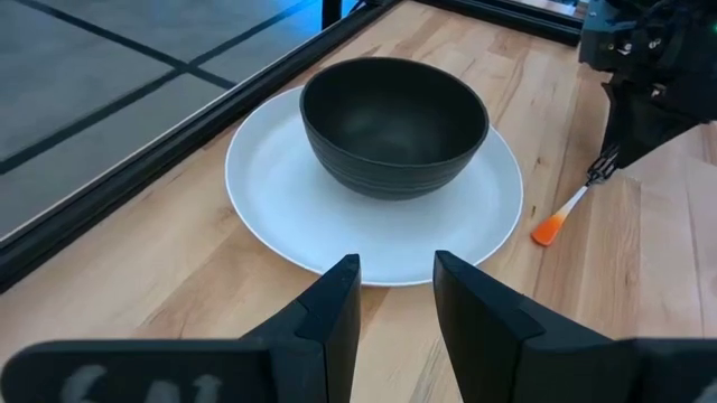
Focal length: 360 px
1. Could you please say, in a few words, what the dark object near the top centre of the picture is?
A black bowl
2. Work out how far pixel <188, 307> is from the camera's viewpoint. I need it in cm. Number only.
24.1
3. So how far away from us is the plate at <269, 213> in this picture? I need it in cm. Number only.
29.2
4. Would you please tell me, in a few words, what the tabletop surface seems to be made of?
Light-coloured wood
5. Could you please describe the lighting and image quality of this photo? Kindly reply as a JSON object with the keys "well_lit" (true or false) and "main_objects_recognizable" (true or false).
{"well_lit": true, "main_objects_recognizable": true}
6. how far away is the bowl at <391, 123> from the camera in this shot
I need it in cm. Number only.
33.9
